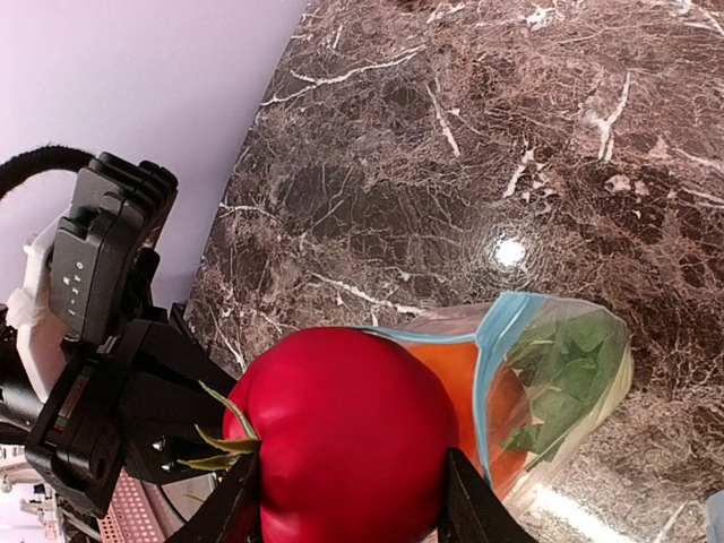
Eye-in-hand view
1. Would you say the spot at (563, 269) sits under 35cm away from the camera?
Yes.
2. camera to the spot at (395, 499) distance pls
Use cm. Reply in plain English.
Looking through the camera, the spot at (395, 499) is about 7.4cm away.
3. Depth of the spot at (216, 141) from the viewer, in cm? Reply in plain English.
The spot at (216, 141) is at a depth of 55.1cm.
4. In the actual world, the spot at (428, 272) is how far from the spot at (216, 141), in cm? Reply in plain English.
Going straight from the spot at (428, 272) to the spot at (216, 141) covers 42.8cm.
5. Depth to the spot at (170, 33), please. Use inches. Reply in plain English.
The estimated depth of the spot at (170, 33) from the camera is 17.5in.
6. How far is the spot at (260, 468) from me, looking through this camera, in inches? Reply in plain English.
The distance between the lens and the spot at (260, 468) is 3.1in.
